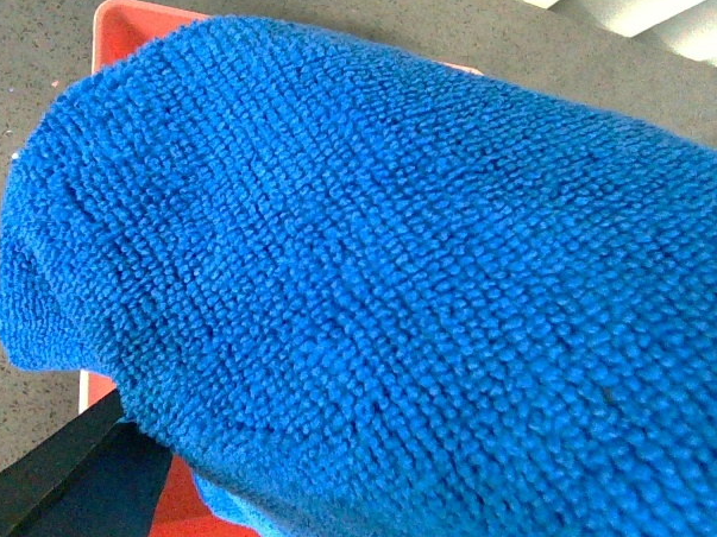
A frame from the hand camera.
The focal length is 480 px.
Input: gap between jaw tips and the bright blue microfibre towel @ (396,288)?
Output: roughly 3.9 cm
